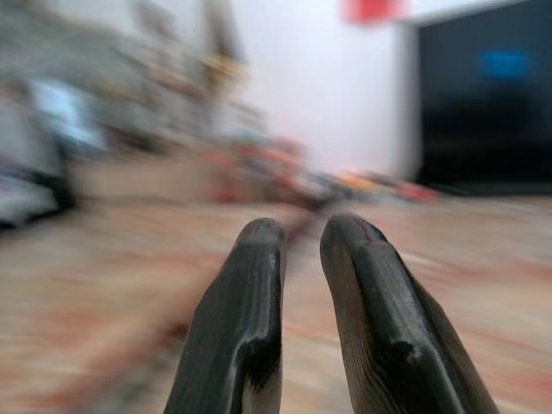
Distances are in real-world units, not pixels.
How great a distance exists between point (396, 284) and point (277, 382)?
0.029 metres

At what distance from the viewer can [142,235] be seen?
0.979 meters

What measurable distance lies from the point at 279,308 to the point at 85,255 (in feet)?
3.042

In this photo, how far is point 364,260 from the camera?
0.072m

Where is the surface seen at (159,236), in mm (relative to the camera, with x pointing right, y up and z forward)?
(-323, -77, 948)

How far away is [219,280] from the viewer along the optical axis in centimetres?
7.1

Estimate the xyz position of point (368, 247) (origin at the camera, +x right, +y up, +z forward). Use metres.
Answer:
(0.019, -0.008, 0.076)

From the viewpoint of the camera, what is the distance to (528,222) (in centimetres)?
80.3

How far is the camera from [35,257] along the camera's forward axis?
0.881m

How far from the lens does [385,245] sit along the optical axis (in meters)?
0.076

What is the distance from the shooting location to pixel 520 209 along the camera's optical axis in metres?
0.968

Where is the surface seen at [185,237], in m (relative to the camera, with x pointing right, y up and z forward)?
(-0.246, -0.076, 0.912)

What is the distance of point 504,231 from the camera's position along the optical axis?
773 millimetres

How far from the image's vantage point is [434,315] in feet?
0.202

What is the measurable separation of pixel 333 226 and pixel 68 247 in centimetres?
103.5
